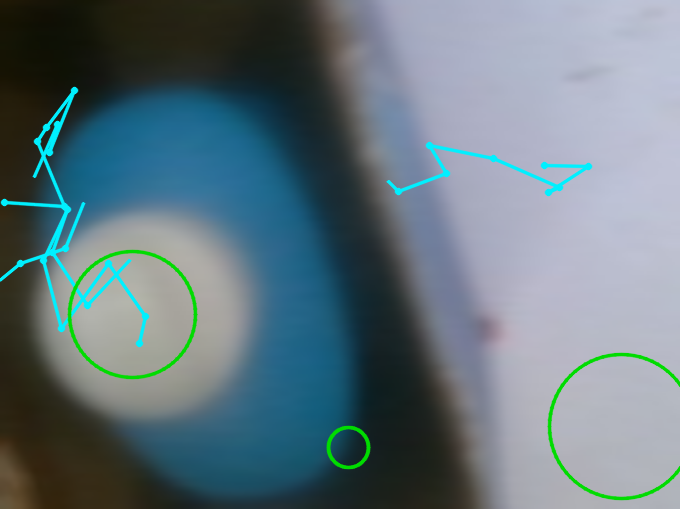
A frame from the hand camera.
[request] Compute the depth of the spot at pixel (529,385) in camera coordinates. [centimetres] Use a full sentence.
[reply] The spot at pixel (529,385) sits 35.1 centimetres from the camera.
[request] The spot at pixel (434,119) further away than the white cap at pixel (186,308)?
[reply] yes
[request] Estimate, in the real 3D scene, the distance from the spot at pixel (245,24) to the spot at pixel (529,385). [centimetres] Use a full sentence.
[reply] The distance from the spot at pixel (245,24) to the spot at pixel (529,385) is 16.1 centimetres.
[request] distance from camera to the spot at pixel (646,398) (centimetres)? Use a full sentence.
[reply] The picture puts the spot at pixel (646,398) at a depth of 34.8 centimetres.
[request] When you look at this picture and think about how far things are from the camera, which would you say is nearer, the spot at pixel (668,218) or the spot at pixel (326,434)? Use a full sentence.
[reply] Of the spot at pixel (668,218) and the spot at pixel (326,434), nearest the camera position is the spot at pixel (326,434).
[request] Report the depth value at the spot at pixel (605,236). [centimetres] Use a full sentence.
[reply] From the lens, the spot at pixel (605,236) is about 33.7 centimetres away.
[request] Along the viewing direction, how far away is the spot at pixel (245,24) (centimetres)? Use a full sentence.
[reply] From the viewpoint of this photo, the spot at pixel (245,24) is 32.8 centimetres away.
